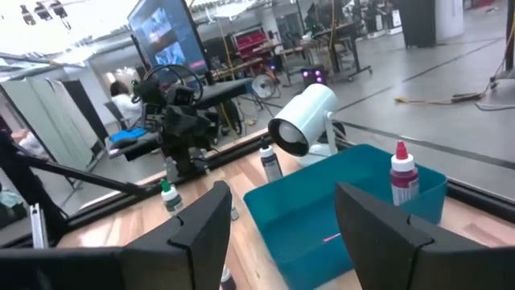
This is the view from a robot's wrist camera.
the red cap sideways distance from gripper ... right 7.2 inches
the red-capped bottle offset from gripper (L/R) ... right 7.3 inches
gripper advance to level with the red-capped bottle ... 8.7 inches
